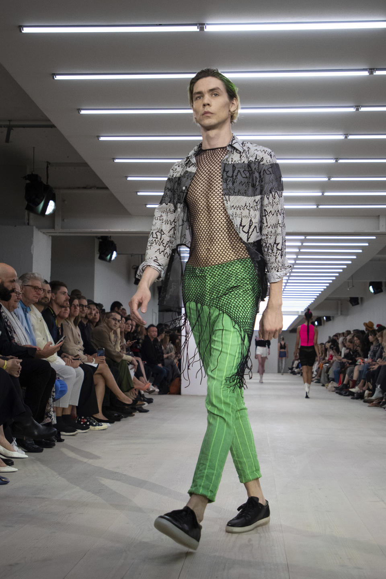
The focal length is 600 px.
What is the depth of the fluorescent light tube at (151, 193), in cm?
871.1
